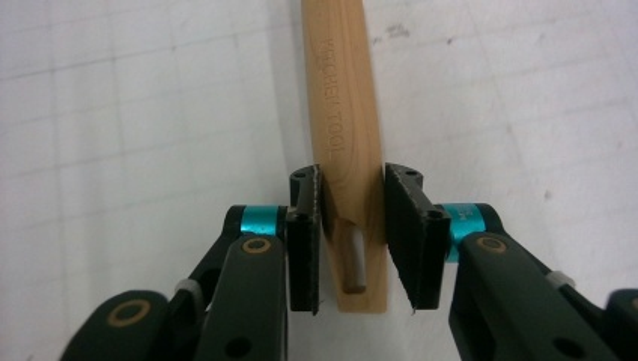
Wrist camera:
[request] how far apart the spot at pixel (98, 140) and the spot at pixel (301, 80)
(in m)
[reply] I get 0.079 m.
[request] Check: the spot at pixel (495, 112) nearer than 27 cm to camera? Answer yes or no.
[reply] Yes.
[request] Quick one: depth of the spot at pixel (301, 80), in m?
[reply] Its depth is about 0.125 m.
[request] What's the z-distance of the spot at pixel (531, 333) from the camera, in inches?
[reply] Approximately 1.9 in.
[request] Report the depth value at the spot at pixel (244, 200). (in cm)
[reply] Somewhere near 11.7 cm.
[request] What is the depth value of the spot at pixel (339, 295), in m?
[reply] The camera is 0.090 m from the spot at pixel (339, 295).
